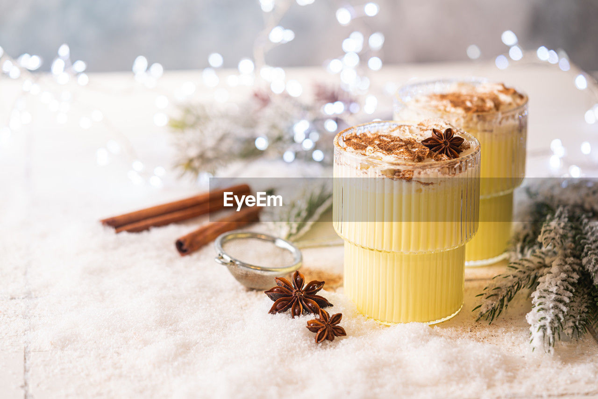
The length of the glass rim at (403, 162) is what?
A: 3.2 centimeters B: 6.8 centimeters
B
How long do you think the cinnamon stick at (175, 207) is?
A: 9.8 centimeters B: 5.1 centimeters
A
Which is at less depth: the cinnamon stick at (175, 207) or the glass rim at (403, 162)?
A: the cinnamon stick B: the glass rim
B
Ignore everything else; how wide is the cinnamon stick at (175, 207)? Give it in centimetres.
1.3 centimeters
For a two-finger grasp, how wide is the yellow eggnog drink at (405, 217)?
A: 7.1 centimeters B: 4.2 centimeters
A
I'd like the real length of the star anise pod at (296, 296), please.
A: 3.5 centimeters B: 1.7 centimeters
A
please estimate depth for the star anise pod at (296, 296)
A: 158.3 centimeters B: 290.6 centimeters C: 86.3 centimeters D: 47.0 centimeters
D
